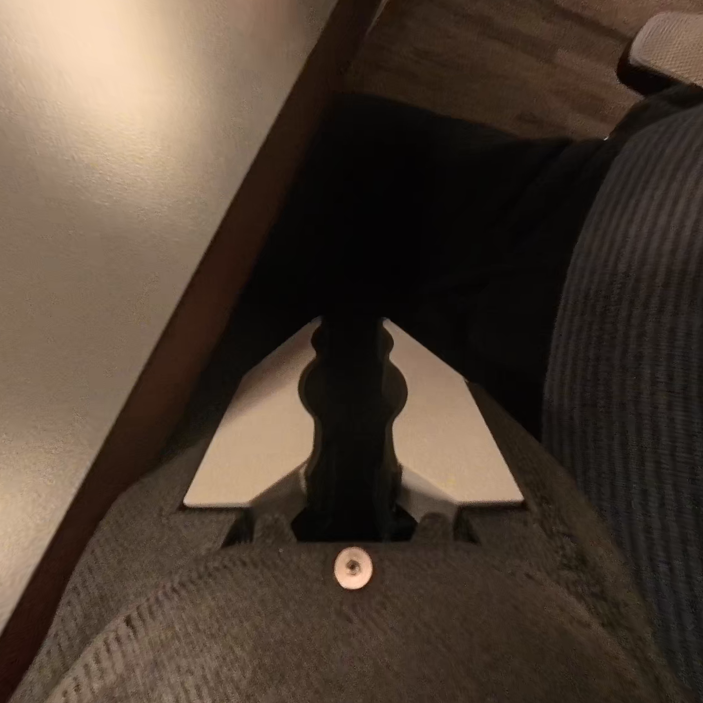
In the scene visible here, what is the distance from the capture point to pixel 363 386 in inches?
5.15

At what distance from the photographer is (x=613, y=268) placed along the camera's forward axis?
11.8cm

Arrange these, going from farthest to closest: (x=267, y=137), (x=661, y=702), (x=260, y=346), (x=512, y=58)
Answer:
(x=512, y=58)
(x=260, y=346)
(x=267, y=137)
(x=661, y=702)

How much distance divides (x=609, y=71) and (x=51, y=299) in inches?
65.76

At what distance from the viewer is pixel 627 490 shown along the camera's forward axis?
0.096 metres

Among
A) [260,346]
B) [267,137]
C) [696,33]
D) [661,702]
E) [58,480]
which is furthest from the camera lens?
[696,33]

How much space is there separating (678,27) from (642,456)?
1.117ft

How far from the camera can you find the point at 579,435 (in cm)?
10.9

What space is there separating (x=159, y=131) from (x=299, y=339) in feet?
0.220

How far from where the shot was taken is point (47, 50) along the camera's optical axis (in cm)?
8.1

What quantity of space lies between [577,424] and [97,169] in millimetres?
159

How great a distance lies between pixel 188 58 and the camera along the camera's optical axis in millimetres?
86

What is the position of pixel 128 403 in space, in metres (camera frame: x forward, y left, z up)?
(0.066, 0.046, -0.011)

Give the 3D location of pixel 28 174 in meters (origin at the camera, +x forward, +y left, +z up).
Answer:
(0.073, 0.073, 0.040)

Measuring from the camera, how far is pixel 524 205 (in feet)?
0.530

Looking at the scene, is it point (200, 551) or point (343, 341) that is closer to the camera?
point (200, 551)

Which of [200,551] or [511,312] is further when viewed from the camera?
[511,312]

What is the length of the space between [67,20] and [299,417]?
0.118 metres

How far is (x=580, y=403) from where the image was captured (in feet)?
0.364

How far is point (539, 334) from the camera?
12.9 cm

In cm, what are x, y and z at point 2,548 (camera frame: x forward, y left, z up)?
(5.8, 6.2, -3.5)

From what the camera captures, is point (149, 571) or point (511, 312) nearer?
point (149, 571)

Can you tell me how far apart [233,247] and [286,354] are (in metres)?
0.037
